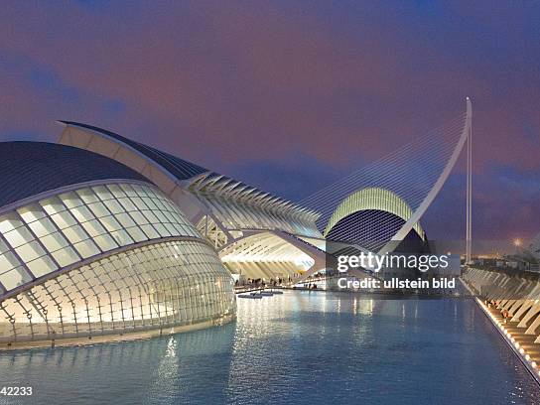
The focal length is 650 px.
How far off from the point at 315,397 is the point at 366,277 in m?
43.6

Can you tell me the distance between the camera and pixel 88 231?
23.2 metres

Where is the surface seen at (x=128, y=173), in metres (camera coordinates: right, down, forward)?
(-6.31, -1.31, 29.04)

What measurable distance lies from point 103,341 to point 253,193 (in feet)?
157

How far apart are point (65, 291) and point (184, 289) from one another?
5479 mm

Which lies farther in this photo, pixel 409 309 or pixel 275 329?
pixel 409 309

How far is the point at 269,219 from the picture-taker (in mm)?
70625

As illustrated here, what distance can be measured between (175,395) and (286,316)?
57.1 ft

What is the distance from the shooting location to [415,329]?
26569 millimetres

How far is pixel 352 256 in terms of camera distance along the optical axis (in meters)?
67.8

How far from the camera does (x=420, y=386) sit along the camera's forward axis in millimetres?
15315

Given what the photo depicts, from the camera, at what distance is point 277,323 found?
27593mm

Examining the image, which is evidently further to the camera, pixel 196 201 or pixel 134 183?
pixel 196 201

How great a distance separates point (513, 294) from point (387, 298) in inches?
446

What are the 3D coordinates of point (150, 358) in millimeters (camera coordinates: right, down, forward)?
(-3302, 4316, 17958)

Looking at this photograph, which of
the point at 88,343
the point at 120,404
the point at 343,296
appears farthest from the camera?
the point at 343,296

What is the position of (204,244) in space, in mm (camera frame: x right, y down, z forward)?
(-3003, 1950, 30051)

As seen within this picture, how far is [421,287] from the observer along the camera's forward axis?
57.8 meters

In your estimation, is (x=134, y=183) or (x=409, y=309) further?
(x=409, y=309)

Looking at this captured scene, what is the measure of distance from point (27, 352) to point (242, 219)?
42.4 metres

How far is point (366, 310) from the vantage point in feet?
116

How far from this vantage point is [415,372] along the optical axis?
1696cm

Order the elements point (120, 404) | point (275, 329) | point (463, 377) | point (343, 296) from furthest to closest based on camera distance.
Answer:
point (343, 296)
point (275, 329)
point (463, 377)
point (120, 404)
